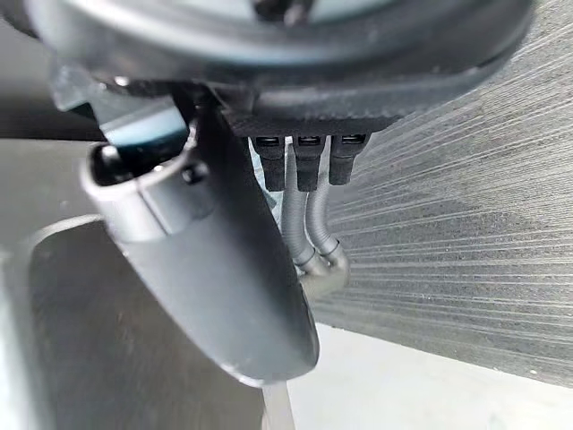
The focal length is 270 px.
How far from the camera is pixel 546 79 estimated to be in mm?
430

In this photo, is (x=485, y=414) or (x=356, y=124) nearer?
(x=356, y=124)

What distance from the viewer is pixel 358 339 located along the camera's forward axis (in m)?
0.792

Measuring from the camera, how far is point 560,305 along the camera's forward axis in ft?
1.547

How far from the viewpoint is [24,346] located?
15.2cm

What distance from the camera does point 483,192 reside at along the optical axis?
20.72 inches

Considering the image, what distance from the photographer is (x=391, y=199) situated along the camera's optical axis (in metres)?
0.677

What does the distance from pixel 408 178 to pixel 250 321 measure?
2.131 feet

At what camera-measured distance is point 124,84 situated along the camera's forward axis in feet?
0.156

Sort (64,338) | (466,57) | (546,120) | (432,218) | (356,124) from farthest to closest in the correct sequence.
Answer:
(432,218)
(546,120)
(64,338)
(356,124)
(466,57)

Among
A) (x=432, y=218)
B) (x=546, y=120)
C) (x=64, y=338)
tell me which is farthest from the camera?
(x=432, y=218)

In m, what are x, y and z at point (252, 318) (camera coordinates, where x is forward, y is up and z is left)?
(0.066, -0.024, 0.010)

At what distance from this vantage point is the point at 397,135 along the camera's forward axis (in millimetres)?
634

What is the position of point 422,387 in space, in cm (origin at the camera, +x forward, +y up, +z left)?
(59.8, -36.9, -28.7)

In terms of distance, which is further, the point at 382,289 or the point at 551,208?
the point at 382,289

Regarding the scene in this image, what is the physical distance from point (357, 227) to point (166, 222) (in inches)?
29.48

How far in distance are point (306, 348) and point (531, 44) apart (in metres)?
0.622

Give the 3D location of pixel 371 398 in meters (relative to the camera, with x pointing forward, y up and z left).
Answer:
(0.606, -0.398, -0.176)

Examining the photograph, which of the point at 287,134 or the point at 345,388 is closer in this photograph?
the point at 287,134

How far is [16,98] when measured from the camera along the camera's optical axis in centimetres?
15.9

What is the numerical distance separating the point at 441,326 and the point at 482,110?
0.473 meters

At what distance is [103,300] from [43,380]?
46mm

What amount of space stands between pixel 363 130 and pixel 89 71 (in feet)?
0.235
